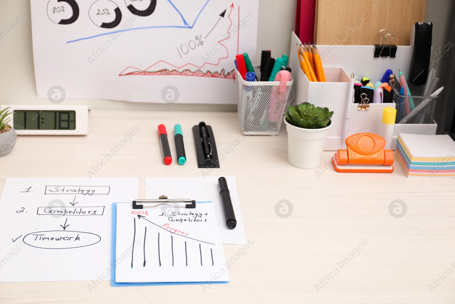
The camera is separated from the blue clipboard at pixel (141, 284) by 85.8 centimetres.
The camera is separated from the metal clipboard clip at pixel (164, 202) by 98.5 centimetres.
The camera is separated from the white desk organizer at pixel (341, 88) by 114.2 centimetres.
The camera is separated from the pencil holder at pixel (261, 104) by 120.4 centimetres.
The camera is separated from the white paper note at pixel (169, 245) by 90.8 centimetres.
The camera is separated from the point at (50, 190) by 101.5 centimetres.
